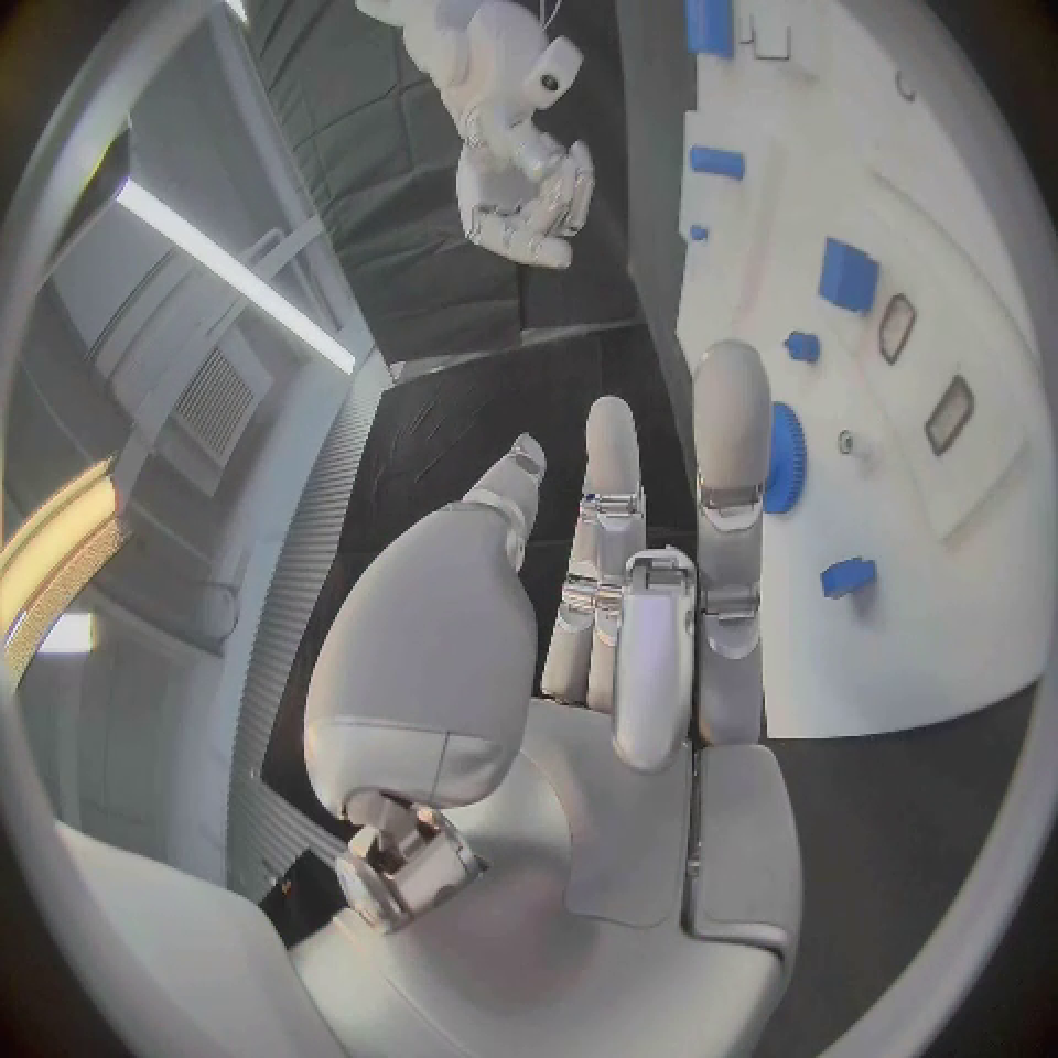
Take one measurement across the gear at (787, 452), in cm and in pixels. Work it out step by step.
True size ≈ 5.5 cm
Edge pixels: (783, 513), (791, 407)
Size in the image = sqrt((791 - 783)^2 + (513 - 407)^2) = 106 px
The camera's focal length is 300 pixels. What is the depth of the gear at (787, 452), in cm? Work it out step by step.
Depth = focal length * true size / size in the image = 300 * 5.5 / 106 = 15.6 cm
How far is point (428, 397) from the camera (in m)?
1.221
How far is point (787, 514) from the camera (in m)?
0.162
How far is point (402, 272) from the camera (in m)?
1.041
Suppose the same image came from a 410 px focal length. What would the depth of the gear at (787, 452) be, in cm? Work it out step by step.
Depth = focal length * true size / size in the image = 410 * 5.5 / 106 = 21.3 cm
